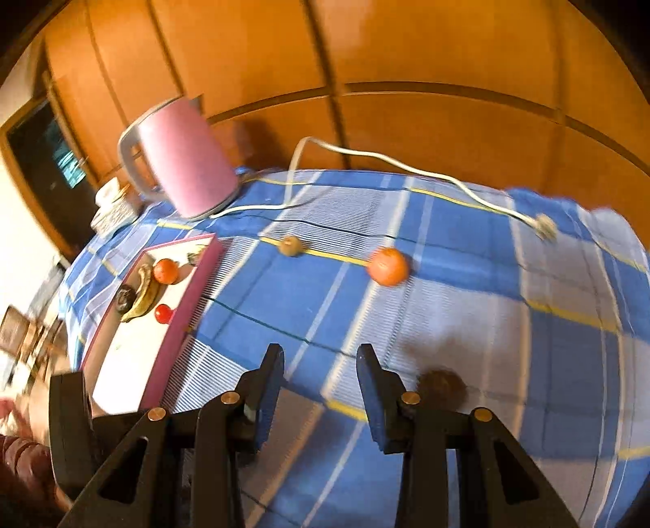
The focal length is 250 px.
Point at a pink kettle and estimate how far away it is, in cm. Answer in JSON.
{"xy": [195, 175], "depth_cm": 36.9}
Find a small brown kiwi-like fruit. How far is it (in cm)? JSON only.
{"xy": [125, 297], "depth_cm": 30.2}
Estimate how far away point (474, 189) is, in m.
0.32
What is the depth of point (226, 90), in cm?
38.4
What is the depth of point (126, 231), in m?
0.57
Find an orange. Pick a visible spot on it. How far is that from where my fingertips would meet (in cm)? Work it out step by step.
Where the fingertips would meet: at (322, 352), depth ≈ 12.9 cm
Orange: at (386, 266), depth ≈ 23.9 cm
Ahead = object depth - fingertip depth = 23.9 - 12.9 = 11.0 cm
Right of the fingertips ≈ 6.5 cm
Down from the fingertips ≈ -5.3 cm
Total distance = √(ahead² + right² + down²) = √(11.0² + 6.5² + (-5.3)²) = 13.8 cm
